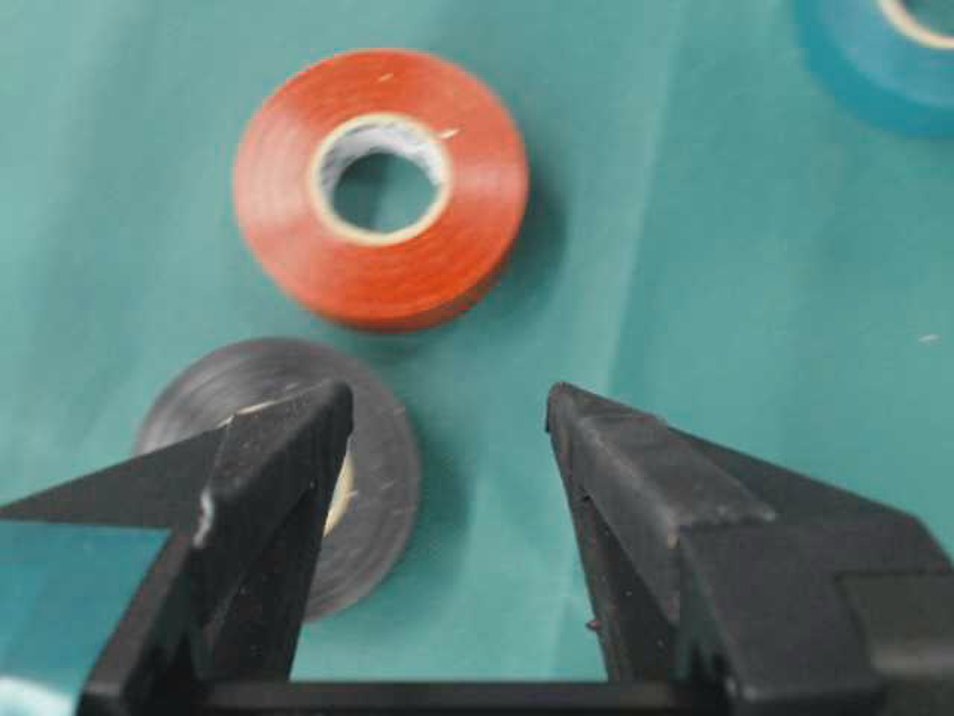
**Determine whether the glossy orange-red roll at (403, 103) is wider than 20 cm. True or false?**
False

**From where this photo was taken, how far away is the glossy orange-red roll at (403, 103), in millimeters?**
251

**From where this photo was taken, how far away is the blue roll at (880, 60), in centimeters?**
25.4

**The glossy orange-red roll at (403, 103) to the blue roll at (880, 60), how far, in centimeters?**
12.6

